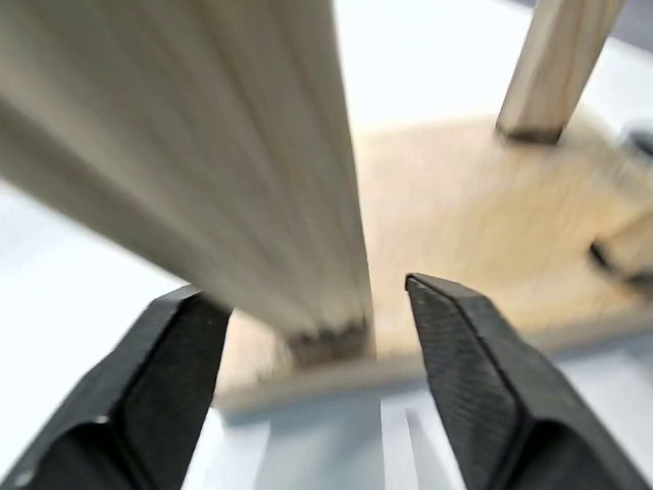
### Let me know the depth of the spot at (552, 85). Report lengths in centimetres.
19.4

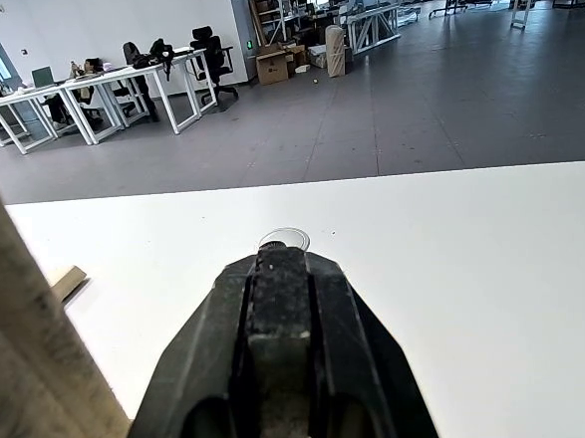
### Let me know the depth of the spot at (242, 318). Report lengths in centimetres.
6.1

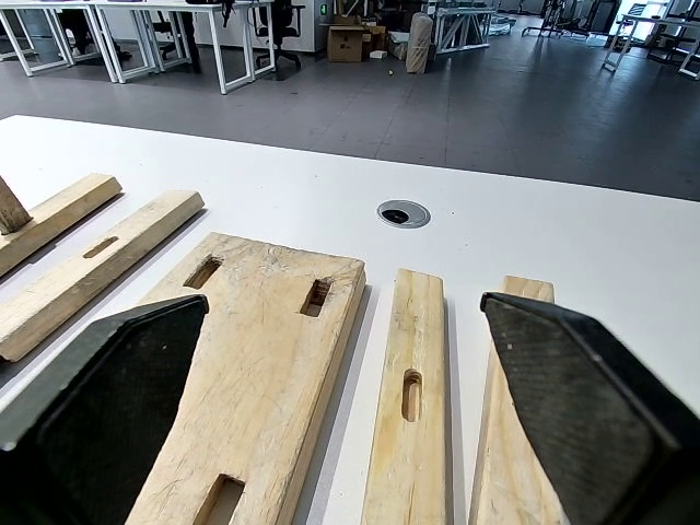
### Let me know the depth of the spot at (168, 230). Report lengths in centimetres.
31.5

